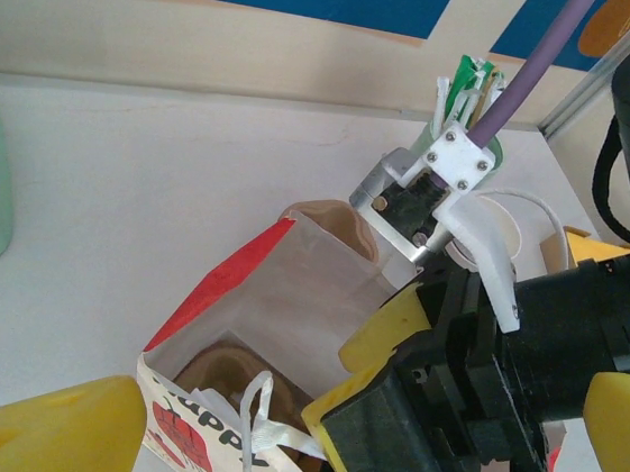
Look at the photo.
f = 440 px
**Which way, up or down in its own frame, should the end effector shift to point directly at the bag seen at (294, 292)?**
Down.

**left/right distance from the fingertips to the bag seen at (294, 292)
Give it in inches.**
Left: 1.9 inches.

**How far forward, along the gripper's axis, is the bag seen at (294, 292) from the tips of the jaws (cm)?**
20.1 centimeters.

